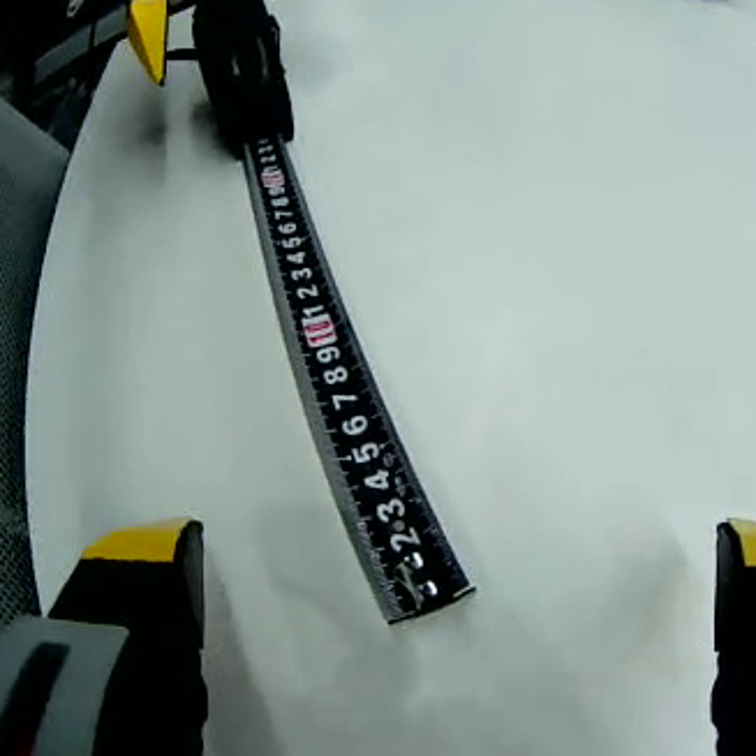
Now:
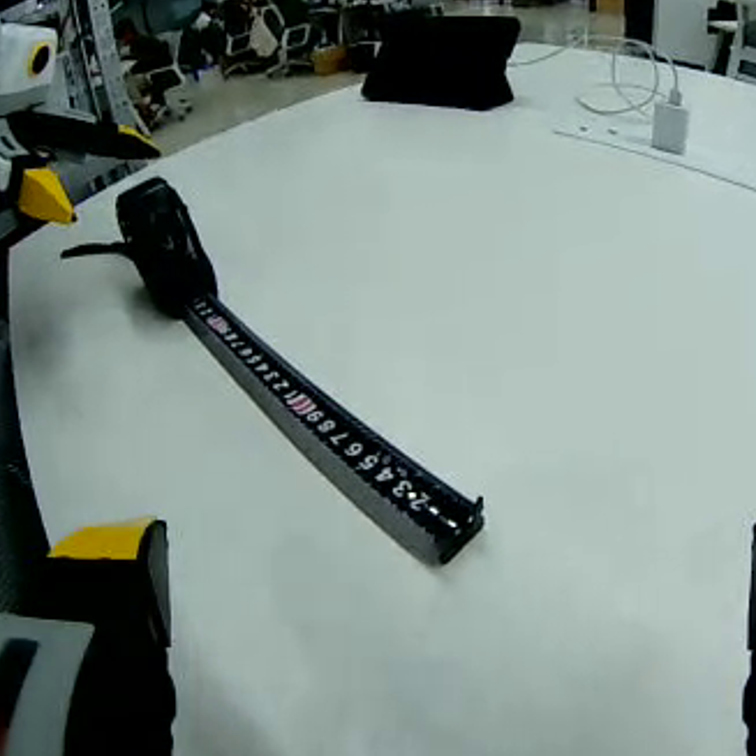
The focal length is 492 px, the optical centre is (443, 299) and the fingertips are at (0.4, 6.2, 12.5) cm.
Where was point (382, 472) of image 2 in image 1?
[376, 475]
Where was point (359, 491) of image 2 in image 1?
[340, 493]
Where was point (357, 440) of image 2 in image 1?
[363, 412]
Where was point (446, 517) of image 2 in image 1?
[426, 575]
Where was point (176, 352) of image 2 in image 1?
[225, 202]
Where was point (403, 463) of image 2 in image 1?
[404, 474]
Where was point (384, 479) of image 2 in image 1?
[376, 487]
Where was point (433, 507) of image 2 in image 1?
[417, 554]
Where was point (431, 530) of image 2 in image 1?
[398, 591]
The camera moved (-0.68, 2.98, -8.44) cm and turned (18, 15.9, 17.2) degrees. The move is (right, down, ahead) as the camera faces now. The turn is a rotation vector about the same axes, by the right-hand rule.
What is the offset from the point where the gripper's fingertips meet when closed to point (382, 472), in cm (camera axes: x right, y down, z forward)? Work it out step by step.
In image 1: (376, 475)
Lens distortion: small
With the camera's turn undone = (376, 475) rotated by (-18, -15.9, -17.2) degrees = (300, 741)
Parallax in y = 741 − 472 = 269 px
Pixels from centre = 741 − 299 = 442 px
Depth = (focal length × move down − pixels from centre × move ahead) / parallax = (492 × 2.98 − 442 × (-8.44)) / 269 = (1466.16 − (-3730.48)) / 269 = 5196.64 / 269 = 19.3 cm
Right of the camera ≈ -2.5 cm
Down from the camera ≈ 7.2 cm
From the fingertips = (right, down, depth) − fingertips = (-2.5, 7.2, 19.3) − (0.4, 6.2, 12.5) = (-2.9, 1.0, 6.8) cm
If I closed now, would that point be between the fingertips? no
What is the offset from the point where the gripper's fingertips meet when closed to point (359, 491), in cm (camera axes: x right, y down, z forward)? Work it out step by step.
In image 1: (340, 493)
Lens distortion: large, but it has little effect on this depth
With the camera's turn undone = (340, 493) rotated by (-18, -15.9, -17.2) degrees = (257, 793)
Parallax in y = 793 − 491 = 302 px
Pixels from centre = 793 − 299 = 494 px
Depth = (focal length × move down − pixels from centre × move ahead) / parallax = (492 × 2.98 − 494 × (-8.44)) / 302 = (1466.16 − (-4169.36)) / 302 = 5635.52 / 302 = 18.7 cm
Right of the camera ≈ -3.4 cm
Down from the camera ≈ 7.8 cm
From the fingertips = (right, down, depth) − fingertips = (-3.4, 7.8, 18.7) − (0.4, 6.2, 12.5) = (-3.8, 1.6, 6.2) cm
If I closed now, would that point be between the fingertips? no
